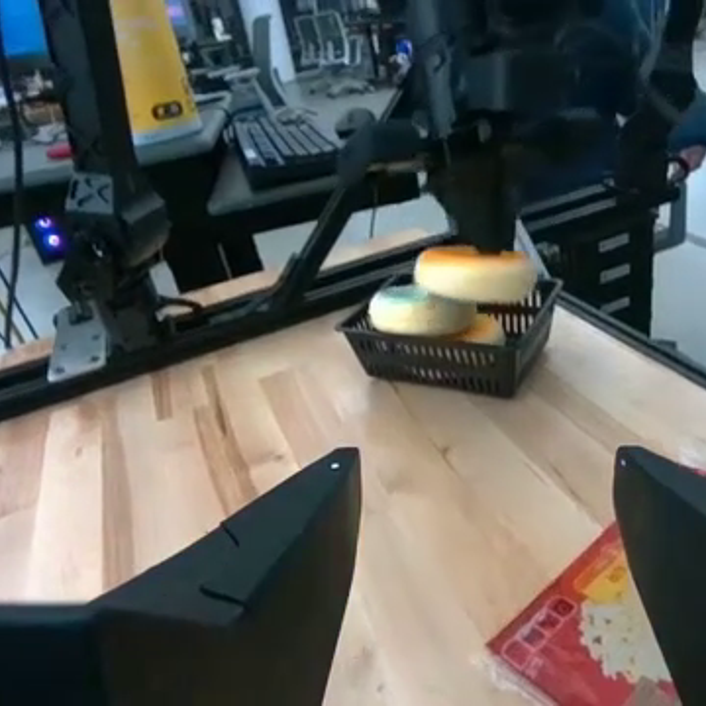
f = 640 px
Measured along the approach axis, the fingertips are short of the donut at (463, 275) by 307 mm.
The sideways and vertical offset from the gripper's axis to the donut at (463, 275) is 8 mm to the right and 34 mm down.
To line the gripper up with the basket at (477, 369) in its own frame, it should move 21 mm to the right and 110 mm down.
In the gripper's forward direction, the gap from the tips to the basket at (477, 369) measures 337 mm.
